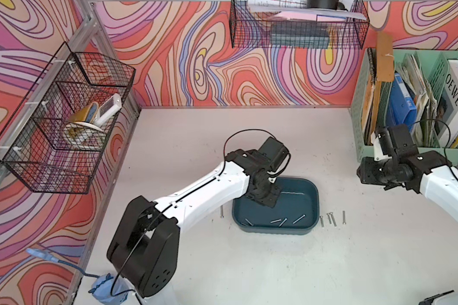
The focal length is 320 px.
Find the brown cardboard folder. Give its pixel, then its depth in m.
(385, 52), 0.891 m
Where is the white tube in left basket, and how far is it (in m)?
(113, 103), 0.759 m
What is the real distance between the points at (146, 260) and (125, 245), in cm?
4.5
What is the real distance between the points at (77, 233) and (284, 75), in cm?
82.8
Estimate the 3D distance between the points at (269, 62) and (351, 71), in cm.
29.9
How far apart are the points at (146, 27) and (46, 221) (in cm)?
62.0
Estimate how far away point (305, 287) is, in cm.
82.5
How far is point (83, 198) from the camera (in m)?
0.931
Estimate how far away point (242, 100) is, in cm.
125.0
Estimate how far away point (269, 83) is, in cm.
119.5
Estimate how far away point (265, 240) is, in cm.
89.7
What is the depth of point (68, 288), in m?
0.859
